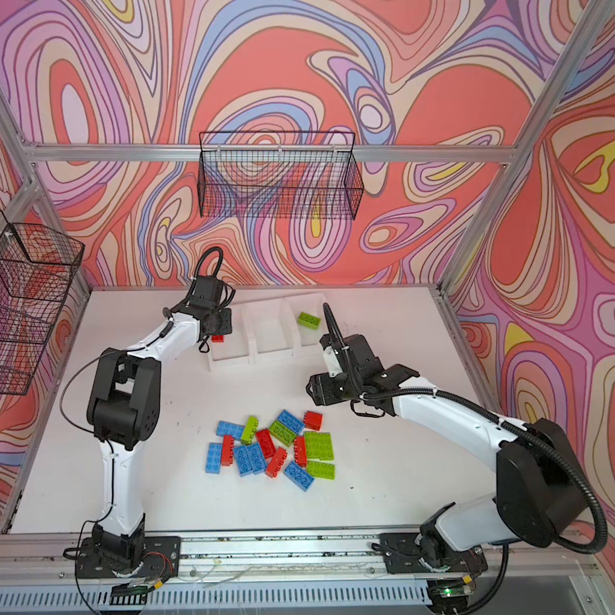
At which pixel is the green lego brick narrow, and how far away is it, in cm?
(252, 422), 91.0 cm
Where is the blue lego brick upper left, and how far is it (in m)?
(235, 430), 0.908 m
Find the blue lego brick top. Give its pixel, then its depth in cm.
(293, 423), 91.8 cm
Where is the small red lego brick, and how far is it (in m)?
(311, 419), 0.928 m
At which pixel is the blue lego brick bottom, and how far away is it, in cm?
(293, 472), 84.7 cm
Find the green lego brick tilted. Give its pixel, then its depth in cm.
(287, 435), 89.5 cm
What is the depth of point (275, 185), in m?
1.02
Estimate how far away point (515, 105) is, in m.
0.85
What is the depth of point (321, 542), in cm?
77.5
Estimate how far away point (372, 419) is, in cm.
71.9
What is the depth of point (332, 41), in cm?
79.0
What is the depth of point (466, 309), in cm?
118.5
